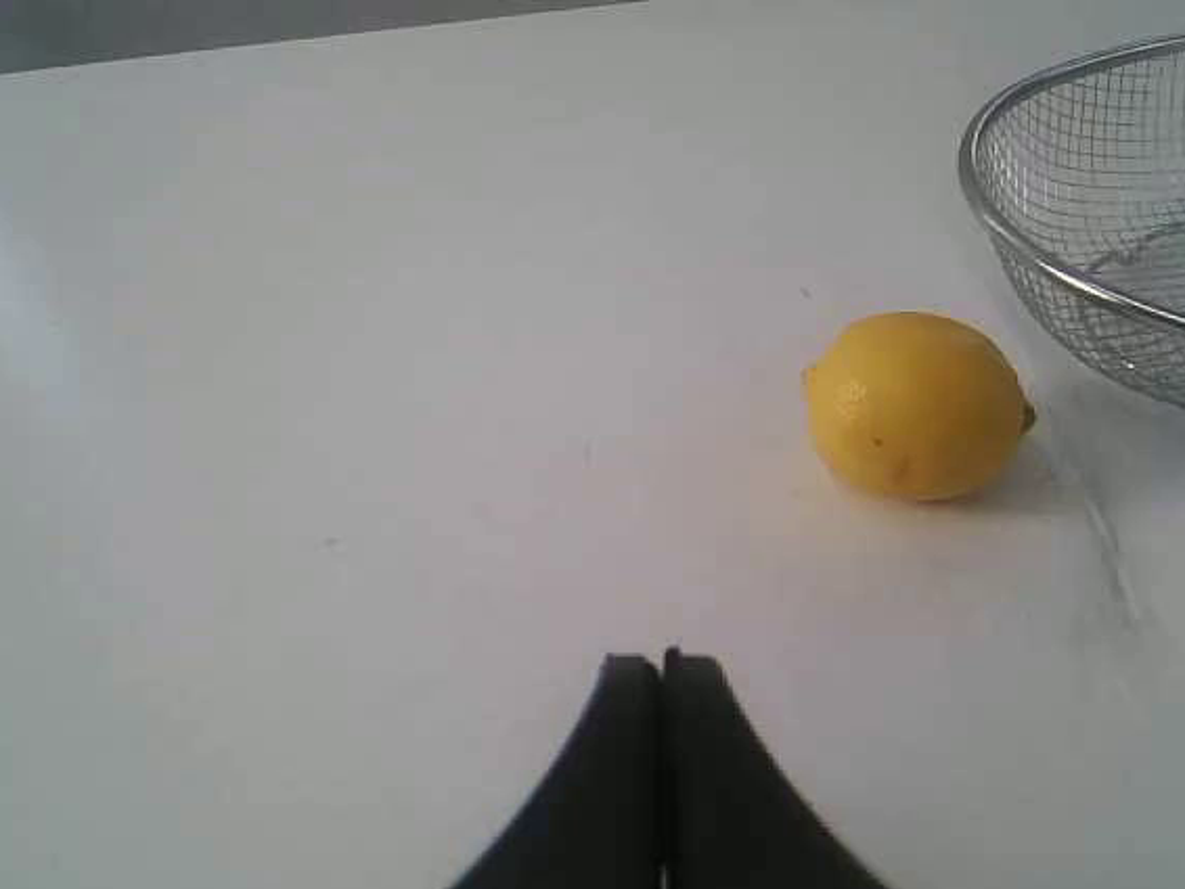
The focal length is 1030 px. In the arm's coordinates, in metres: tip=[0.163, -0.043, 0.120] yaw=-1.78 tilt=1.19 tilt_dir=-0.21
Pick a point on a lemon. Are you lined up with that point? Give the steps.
Lemon: at (918, 404)
Going straight down, the gripper lands: below the image
Offset right in the image ≈ 0.071 m
Offset up in the image ≈ 0.148 m
Image right, in the arm's axes = (cos(yaw), sin(yaw)) = (cos(-1.78), sin(-1.78)) = (-0.208, -0.978)
Image up, in the arm's axes = (-sin(yaw), cos(yaw)) = (0.978, -0.208)
Move = offset right * image right + offset up * image up = 0.071 * (-0.208, -0.978) + 0.148 * (0.978, -0.208) = (0.130, -0.100) m
Goal = tip + move = (0.163, -0.043) + (0.130, -0.100) = (0.293, -0.143) m
Length of the move = sqrt(0.130^2 + (-0.100)^2) = 0.164 m
Lined up (within 0.02 m)? 0.164 >= 0.02, so no
